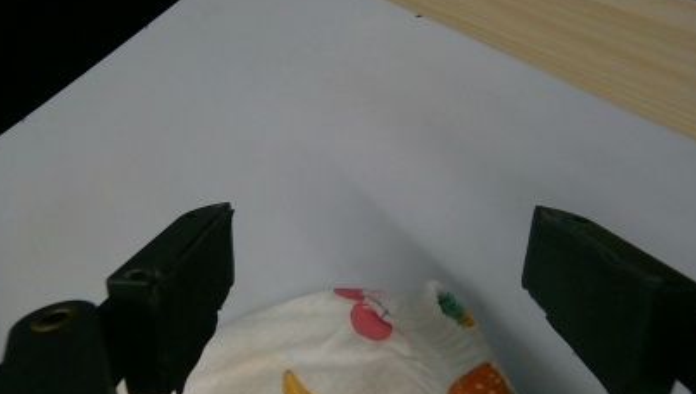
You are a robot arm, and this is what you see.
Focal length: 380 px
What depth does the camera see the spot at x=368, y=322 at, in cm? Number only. 13
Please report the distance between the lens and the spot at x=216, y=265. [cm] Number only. 9
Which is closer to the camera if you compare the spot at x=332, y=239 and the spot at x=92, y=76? spot at x=332, y=239
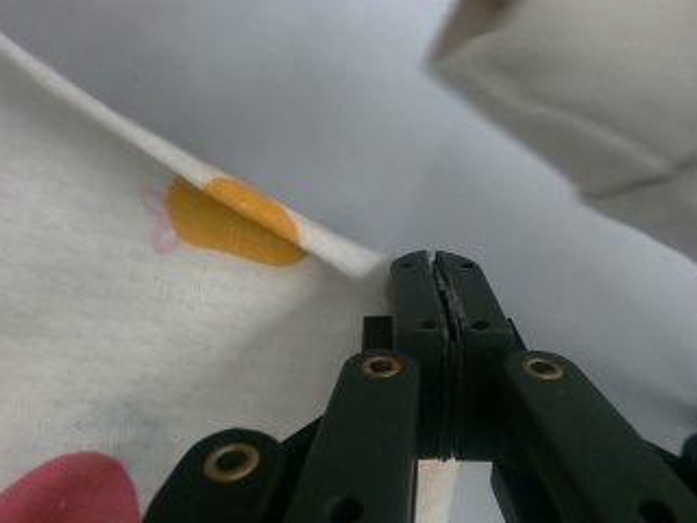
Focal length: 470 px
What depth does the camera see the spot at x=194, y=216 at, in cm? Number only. 12
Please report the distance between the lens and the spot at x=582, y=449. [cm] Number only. 5
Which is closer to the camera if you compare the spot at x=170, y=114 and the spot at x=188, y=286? spot at x=188, y=286
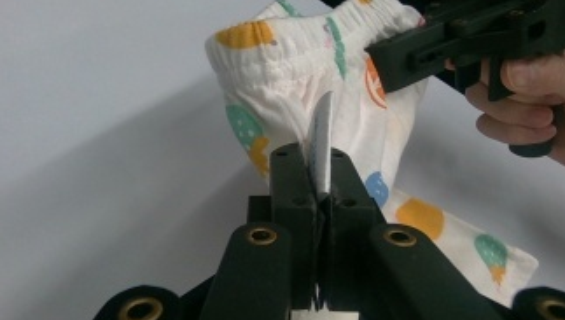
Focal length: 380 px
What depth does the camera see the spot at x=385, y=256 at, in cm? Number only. 7
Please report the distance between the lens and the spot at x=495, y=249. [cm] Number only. 24
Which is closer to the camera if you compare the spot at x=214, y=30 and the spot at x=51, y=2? spot at x=51, y=2
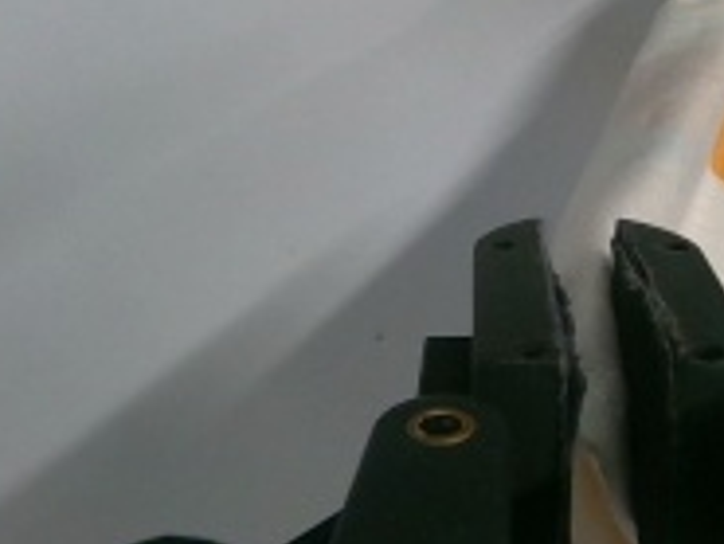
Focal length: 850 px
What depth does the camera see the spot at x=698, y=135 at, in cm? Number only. 14
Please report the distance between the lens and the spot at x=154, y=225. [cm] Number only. 15
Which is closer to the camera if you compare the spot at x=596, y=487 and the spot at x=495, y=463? spot at x=495, y=463
